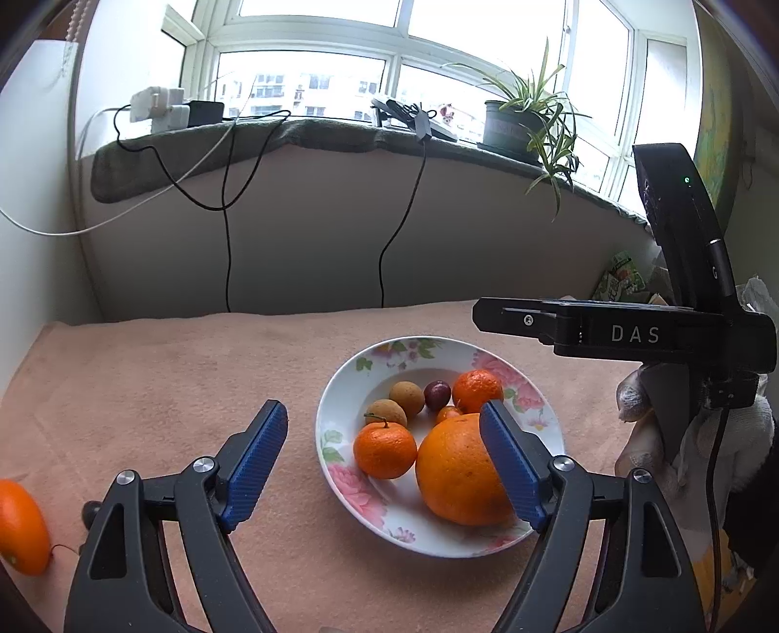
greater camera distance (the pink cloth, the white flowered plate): The pink cloth.
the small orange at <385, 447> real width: 3.6 cm.
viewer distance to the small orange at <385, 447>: 15.3 cm.
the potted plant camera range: 36.0 cm.
